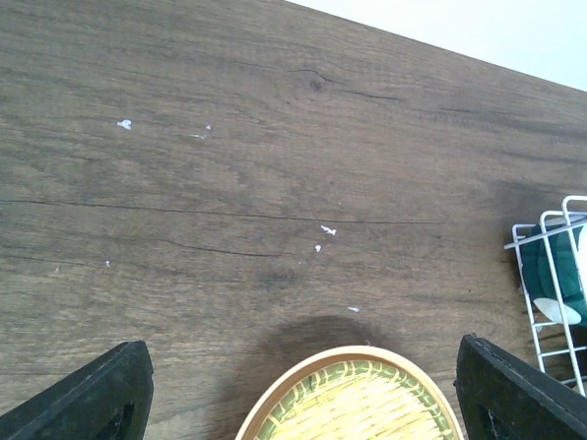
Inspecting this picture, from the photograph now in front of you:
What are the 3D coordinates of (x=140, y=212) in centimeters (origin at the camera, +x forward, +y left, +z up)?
(28.5, 11.2, 0.6)

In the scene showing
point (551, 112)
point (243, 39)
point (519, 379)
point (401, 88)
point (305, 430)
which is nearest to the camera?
point (519, 379)

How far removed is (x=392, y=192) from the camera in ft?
1.230

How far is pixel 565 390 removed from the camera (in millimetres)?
63

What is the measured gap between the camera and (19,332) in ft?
0.787

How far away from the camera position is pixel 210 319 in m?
0.283

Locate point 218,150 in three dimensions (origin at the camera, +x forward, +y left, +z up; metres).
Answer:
(0.320, 0.062, 0.058)

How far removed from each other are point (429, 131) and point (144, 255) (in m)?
0.314

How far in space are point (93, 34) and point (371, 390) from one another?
353 mm

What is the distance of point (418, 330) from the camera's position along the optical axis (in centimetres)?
34.5

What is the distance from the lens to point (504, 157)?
0.450m

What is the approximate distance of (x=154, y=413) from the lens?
254 mm

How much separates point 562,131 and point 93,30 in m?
0.561

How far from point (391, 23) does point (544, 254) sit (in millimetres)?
292

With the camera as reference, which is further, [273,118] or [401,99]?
[401,99]

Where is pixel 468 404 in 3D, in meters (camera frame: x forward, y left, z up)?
(0.087, -0.040, -0.042)

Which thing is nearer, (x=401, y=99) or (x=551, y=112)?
(x=401, y=99)

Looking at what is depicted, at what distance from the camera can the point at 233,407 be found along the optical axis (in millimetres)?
273

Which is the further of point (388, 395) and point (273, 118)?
point (273, 118)

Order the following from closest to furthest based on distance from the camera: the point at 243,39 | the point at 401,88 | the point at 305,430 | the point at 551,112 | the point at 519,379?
the point at 519,379, the point at 305,430, the point at 243,39, the point at 401,88, the point at 551,112

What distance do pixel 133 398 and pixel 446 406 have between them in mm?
288

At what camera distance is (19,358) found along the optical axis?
0.236 metres

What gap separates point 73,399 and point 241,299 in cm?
23.2
